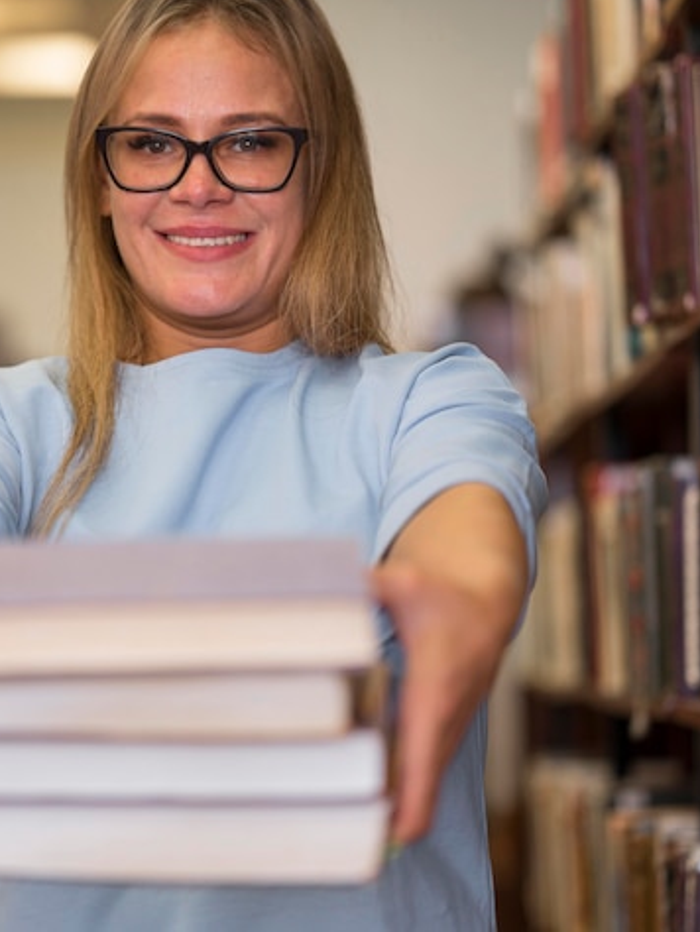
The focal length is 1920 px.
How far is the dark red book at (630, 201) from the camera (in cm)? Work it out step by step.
Opposite edges: (627, 89), (637, 326)
Real size ~ 27.2 cm
Size in the image = sqrt((637 - 627)**2 + (326 - 89)**2) = 237 px
Distance from the camera = focal length * real size / size in the image = 1920 * 27.2 / 237 = 220.4 cm
